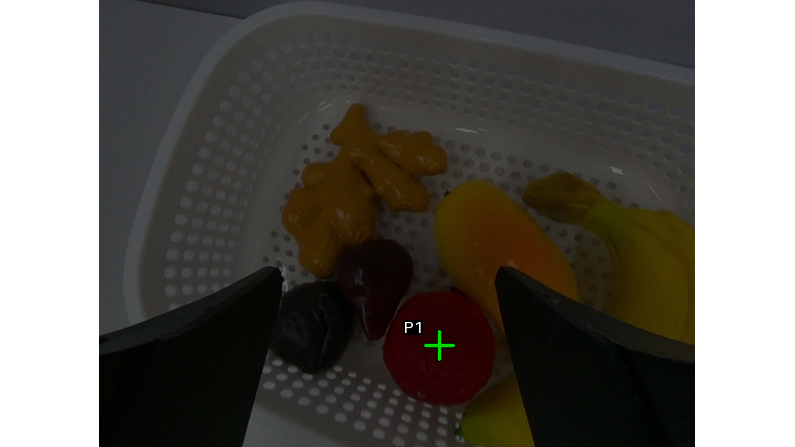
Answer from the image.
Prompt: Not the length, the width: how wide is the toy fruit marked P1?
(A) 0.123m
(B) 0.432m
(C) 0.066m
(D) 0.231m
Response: C

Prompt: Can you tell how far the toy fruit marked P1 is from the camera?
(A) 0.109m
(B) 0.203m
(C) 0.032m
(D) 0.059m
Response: B

